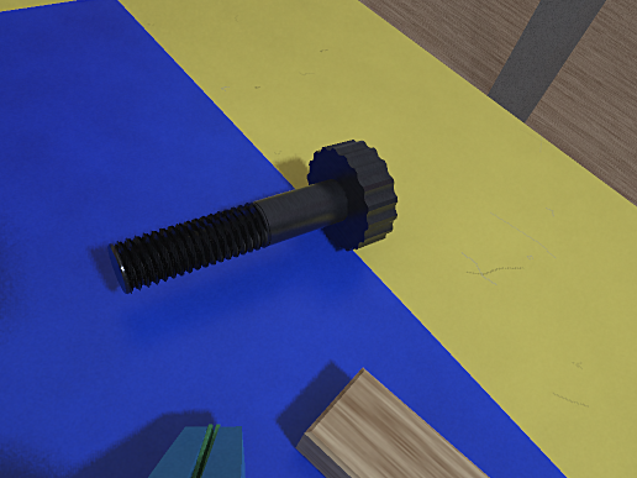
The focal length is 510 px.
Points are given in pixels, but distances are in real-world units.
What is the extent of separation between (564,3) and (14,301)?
1.66 metres

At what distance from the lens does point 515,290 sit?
0.20 meters

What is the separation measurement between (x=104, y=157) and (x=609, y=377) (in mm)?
207

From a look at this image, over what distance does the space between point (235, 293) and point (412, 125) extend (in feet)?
0.44

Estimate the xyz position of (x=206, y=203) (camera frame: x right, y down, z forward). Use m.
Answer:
(-0.042, -0.013, 0.195)

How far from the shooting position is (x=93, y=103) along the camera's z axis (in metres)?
0.21

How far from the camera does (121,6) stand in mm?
261

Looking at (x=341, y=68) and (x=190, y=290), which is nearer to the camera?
(x=190, y=290)

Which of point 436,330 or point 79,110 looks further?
point 79,110

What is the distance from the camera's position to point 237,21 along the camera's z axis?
276 millimetres

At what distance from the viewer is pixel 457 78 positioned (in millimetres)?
290

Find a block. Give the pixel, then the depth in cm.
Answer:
(415, 477), 13.2 cm

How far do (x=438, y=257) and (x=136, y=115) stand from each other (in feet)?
0.45

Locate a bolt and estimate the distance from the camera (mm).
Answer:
(272, 220), 163 mm

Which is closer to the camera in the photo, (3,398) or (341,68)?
(3,398)

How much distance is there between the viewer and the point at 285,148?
22.3 cm

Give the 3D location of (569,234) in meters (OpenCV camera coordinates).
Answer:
(0.114, -0.002, 0.229)

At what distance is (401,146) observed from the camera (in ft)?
0.79

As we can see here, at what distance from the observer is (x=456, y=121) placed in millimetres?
264
